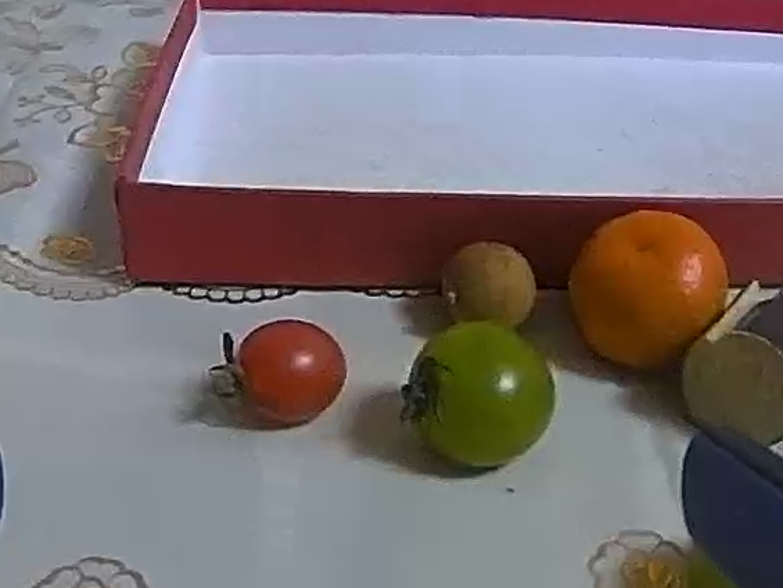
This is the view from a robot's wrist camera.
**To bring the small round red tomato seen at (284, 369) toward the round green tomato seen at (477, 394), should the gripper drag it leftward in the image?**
no

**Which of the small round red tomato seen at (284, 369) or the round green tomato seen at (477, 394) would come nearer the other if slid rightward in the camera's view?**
the small round red tomato

